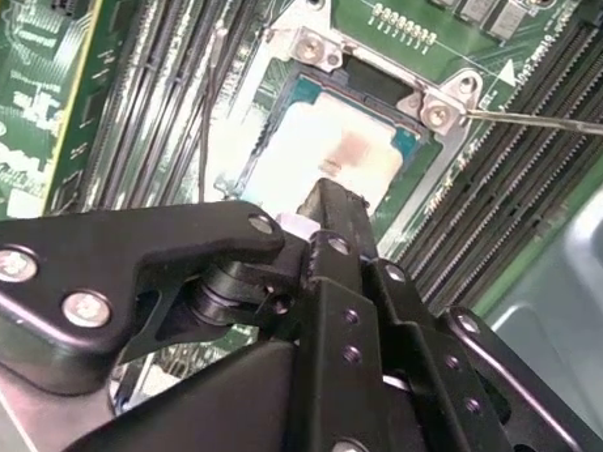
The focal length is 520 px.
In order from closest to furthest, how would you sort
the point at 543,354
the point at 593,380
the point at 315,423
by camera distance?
the point at 315,423
the point at 593,380
the point at 543,354

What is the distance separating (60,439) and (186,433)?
15 mm

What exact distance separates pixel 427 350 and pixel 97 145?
0.140 m

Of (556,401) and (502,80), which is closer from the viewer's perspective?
(556,401)

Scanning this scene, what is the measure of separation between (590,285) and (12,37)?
0.211 m

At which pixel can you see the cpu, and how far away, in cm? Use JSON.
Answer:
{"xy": [332, 152], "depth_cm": 17.7}

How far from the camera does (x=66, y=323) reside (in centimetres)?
6.4

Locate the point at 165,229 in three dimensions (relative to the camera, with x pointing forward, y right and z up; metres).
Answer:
(0.093, -0.025, -0.001)

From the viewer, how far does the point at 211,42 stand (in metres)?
0.167

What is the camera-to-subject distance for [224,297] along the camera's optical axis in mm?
106

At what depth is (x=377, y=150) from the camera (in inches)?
6.95

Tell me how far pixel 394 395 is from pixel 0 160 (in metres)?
0.173

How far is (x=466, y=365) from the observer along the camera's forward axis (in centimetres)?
9.6

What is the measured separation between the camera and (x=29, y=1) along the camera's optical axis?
0.165 m

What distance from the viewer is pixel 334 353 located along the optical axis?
0.079m

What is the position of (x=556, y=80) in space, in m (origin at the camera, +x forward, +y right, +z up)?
(0.169, 0.083, 0.047)

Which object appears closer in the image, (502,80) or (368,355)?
(368,355)

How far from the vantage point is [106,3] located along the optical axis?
0.451ft
